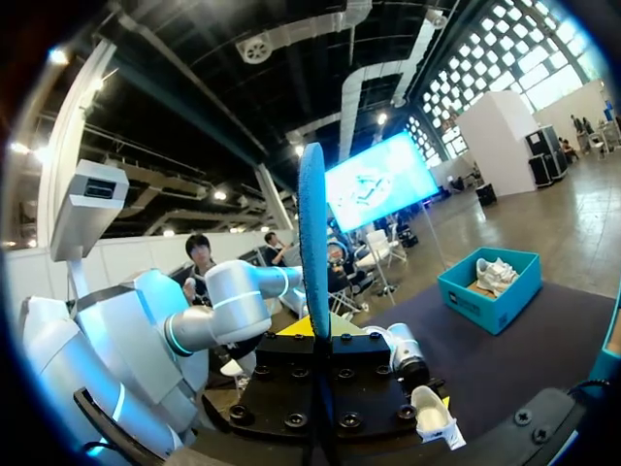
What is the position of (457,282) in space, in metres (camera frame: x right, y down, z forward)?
(0.609, 0.202, 0.776)

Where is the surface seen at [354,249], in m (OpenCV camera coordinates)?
(0.530, 0.178, 3.531)

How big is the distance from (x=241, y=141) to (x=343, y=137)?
3316mm

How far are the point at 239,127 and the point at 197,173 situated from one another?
5.734 ft

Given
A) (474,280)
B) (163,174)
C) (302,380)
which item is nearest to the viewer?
(302,380)

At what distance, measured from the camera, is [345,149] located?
6.723 metres

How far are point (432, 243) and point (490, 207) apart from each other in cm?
205.5

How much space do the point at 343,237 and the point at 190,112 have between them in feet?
13.824

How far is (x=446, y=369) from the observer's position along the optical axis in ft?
1.439

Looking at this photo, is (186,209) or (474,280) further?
(186,209)

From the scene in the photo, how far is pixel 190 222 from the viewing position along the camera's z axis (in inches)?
216.18

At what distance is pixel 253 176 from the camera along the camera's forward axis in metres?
6.148

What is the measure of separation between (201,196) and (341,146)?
485.9cm

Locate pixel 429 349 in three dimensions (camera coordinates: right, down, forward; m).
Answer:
(0.370, 0.388, 0.574)

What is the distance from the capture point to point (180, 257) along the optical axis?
332.9cm

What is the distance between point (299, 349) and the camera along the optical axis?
7.6 centimetres

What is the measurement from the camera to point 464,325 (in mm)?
570

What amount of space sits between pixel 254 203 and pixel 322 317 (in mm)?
7083

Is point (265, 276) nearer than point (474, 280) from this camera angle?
Yes

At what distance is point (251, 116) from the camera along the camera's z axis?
173.01 inches

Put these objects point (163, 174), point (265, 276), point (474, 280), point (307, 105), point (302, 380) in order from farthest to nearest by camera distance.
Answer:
point (307, 105) → point (163, 174) → point (474, 280) → point (265, 276) → point (302, 380)

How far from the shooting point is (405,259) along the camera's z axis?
4028 mm

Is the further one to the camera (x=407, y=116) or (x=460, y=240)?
(x=407, y=116)
